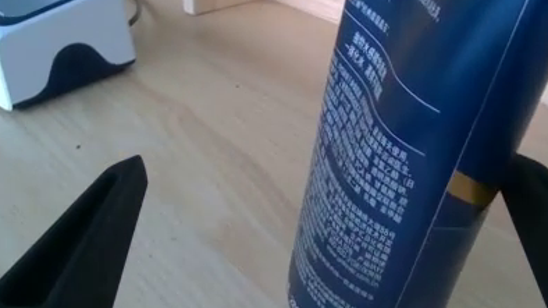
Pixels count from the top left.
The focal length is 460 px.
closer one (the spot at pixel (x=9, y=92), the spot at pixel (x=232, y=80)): The spot at pixel (x=9, y=92)
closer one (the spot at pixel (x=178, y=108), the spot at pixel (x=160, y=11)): The spot at pixel (x=178, y=108)
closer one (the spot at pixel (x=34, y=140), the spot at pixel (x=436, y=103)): The spot at pixel (x=436, y=103)
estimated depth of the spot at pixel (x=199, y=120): 13 inches
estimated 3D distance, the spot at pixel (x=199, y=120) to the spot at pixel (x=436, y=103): 10 inches
